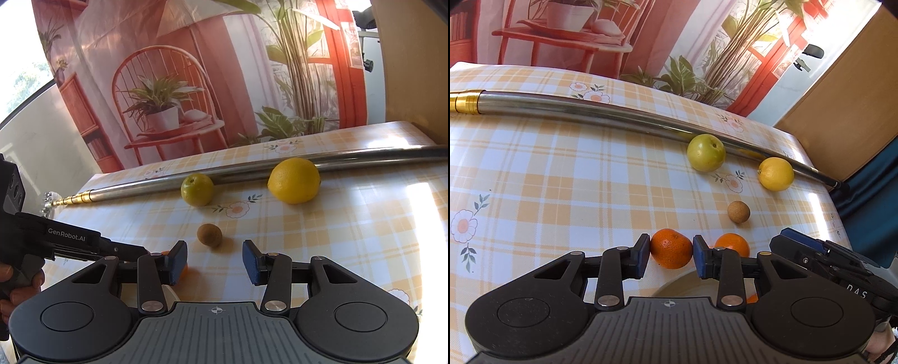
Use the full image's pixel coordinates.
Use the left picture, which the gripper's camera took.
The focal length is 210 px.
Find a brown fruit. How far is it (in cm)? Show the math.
Position in the image: (209, 235)
Endpoints: (198, 229), (222, 241)
Apparent span = √((222 − 198)² + (241 − 229)²) = 27 px
True span ≈ 3.1 cm
Depth = focal length × true span ÷ apparent span = 210 × 3.1 ÷ 27 = 24.1 cm
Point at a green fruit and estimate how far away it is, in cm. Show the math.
Position in the image: (198, 190)
Endpoints: (180, 190), (214, 190)
Apparent span = 214 − 180 = 34 px
True span ≈ 4.8 cm
Depth = focal length × true span ÷ apparent span = 210 × 4.8 ÷ 34 = 29.6 cm
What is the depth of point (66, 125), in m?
0.98
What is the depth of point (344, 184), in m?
0.24
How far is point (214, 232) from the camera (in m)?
0.23
